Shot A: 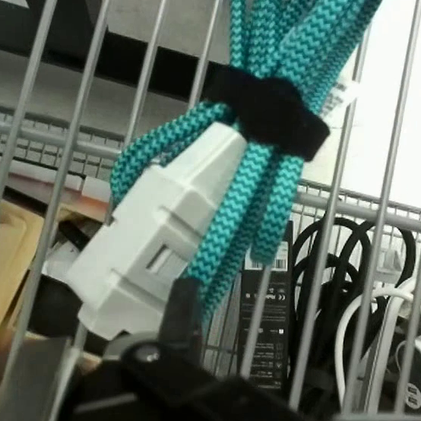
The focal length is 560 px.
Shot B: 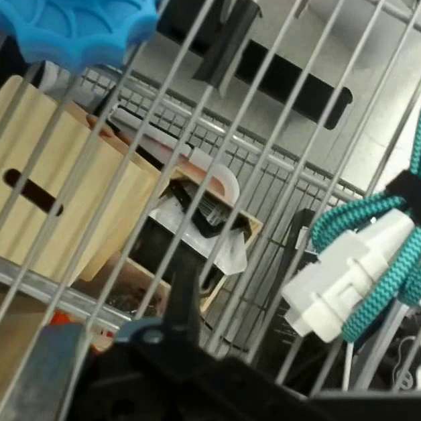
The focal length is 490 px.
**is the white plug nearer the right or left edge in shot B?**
right

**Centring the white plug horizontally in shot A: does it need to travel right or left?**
right

